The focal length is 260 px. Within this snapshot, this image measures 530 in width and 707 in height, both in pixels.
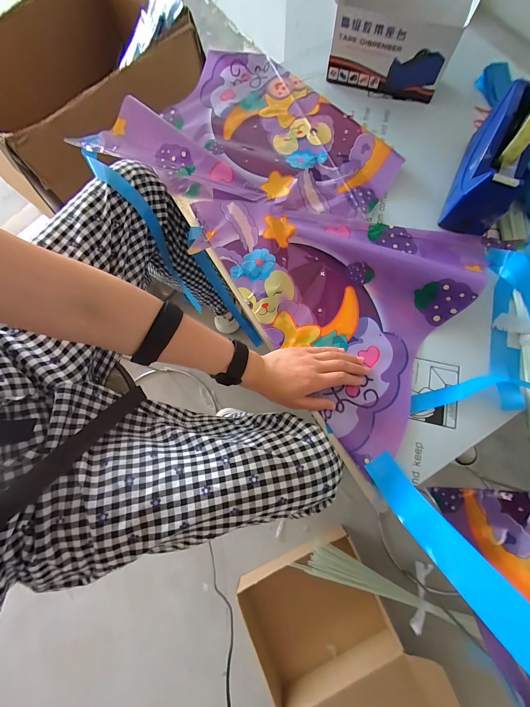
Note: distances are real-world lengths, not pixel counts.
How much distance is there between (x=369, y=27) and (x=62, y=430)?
0.78 metres

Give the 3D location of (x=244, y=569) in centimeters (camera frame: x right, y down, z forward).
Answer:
(-5.6, 59.9, 73.1)

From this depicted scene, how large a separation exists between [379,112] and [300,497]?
27.68 inches

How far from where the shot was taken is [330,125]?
0.50 m

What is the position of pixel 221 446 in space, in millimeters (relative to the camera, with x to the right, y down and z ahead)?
(-57, 121, 344)

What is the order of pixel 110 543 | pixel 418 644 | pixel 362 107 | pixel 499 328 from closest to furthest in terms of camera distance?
pixel 110 543 < pixel 499 328 < pixel 362 107 < pixel 418 644

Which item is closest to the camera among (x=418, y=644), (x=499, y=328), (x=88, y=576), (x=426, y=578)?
(x=88, y=576)

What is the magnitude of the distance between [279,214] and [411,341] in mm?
304

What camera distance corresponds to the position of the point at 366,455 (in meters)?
0.36

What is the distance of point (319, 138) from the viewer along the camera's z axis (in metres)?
0.49

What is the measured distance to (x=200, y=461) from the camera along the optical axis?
33.2 cm

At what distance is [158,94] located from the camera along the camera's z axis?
0.80m

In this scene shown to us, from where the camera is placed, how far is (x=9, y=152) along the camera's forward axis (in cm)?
63.7

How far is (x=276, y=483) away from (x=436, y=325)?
33.3 cm

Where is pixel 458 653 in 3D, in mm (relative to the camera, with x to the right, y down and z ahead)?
(436, 677, 596)

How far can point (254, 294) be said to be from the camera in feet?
1.40

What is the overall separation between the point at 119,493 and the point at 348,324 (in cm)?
37.9

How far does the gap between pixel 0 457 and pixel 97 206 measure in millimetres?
358

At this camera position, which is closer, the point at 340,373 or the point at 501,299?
the point at 340,373

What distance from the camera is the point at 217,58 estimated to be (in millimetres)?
534

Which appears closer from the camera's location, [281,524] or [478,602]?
[478,602]

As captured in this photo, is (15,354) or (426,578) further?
(426,578)

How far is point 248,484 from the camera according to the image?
31.1 cm
